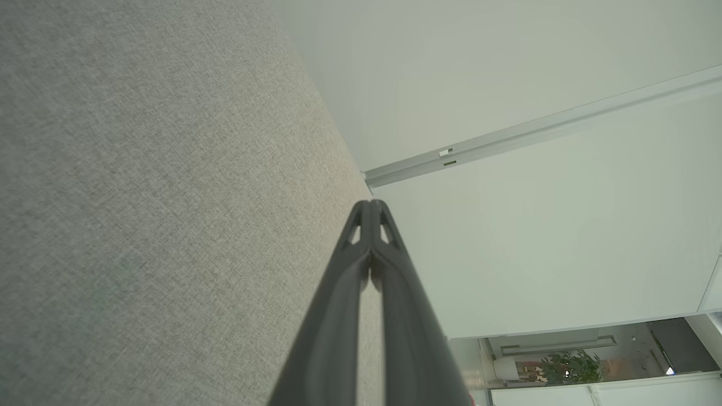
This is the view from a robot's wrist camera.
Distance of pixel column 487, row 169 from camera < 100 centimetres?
yep
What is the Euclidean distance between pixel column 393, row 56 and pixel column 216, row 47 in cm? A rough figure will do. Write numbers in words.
forty-six centimetres
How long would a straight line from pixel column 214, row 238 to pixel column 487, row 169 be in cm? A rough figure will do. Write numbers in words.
seventy-one centimetres
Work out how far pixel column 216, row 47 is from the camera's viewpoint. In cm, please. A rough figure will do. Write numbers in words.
twenty-two centimetres
